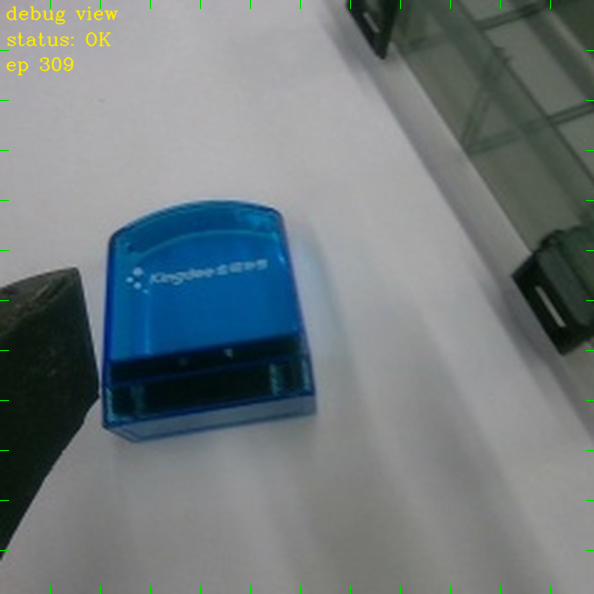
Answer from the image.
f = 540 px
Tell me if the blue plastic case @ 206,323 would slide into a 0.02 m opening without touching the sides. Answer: No
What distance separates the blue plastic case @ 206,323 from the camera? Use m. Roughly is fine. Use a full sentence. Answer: The estimated depth of the blue plastic case @ 206,323 from the camera is 0.13 m.
